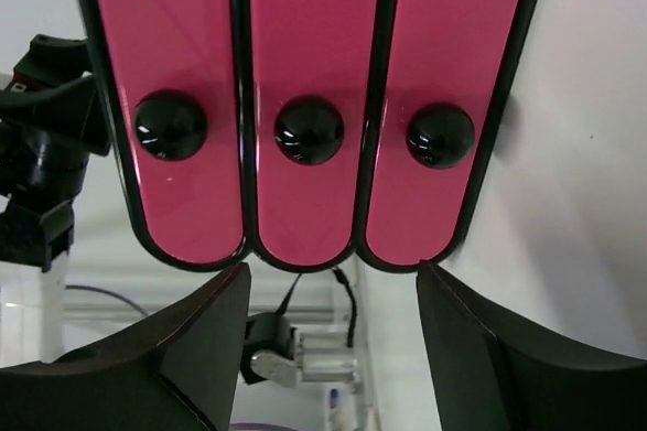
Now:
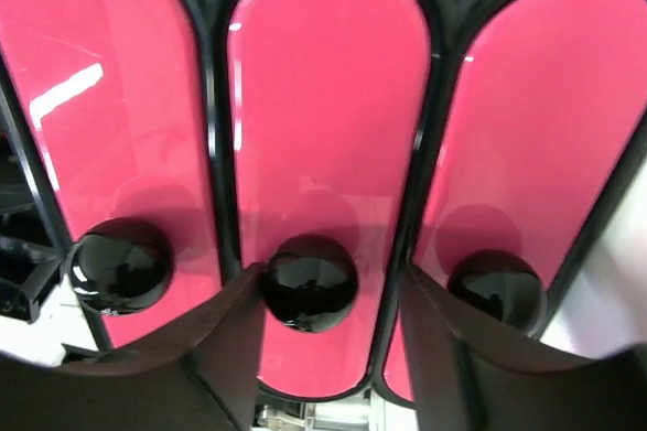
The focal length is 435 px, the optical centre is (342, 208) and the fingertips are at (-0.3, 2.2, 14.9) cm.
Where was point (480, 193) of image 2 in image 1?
[422, 63]
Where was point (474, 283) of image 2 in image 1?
[425, 123]
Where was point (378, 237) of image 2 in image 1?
[355, 98]
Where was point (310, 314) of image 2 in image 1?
[309, 146]
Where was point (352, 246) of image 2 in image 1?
[337, 103]
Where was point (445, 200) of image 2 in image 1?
[399, 68]
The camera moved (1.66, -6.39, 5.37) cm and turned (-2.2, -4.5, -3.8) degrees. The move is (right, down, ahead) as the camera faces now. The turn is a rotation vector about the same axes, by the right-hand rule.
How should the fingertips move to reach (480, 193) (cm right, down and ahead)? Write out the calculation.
In image 1: (422, 63)
Lens distortion: small
Without the rotation = (422, 63) rotated by (2.2, 4.5, 3.8) degrees = (470, 48)
Parallax in y = 48 - 193 = -145 px
Pixels from centre = 48 - 208 = -160 px
Depth = (focal length * move down - pixels from centre * move ahead) / parallax = (435 * (-6.39) - (-160) * 5.37) / (-145) = (-2779.65 - (-859.2)) / (-145) = -1920.45 / (-145) = 13.2 cm
Right of the camera = (x - centre x) * depth / focal length = (480 - 342) * 13.2 / 435 = 4.2 cm
Down from the camera = (y - centre y) * depth / focal length = (193 - 208) * 13.2 / 435 = -0.5 cm
Offset = (right, down, depth) - fingertips = (4.2, -0.5, 13.2) - (-0.3, 2.2, 14.9) = (4.5, -2.7, -1.7) cm
Between the fingers? no
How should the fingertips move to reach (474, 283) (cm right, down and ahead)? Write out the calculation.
In image 1: (425, 123)
Lens distortion: small
Without the rotation = (425, 123) rotated by (2.2, 4.5, 3.8) degrees = (468, 111)
Parallax in y = 111 - 283 = -172 px
Pixels from centre = 111 - 208 = -97 px
Depth = (focal length * move down - pixels from centre * move ahead) / parallax = (435 * (-6.39) - (-97) * 5.37) / (-172) = (-2779.65 - (-520.89)) / (-172) = -2258.76 / (-172) = 13.1 cm
Right of the camera = (x - centre x) * depth / focal length = (474 - 342) * 13.1 / 435 = 4.0 cm
Down from the camera = (y - centre y) * depth / focal length = (283 - 208) * 13.1 / 435 = 2.3 cm
Offset = (right, down, depth) - fingertips = (4.0, 2.3, 13.1) - (-0.3, 2.2, 14.9) = (4.3, 0.1, -1.8) cm
Between the fingers? maybe
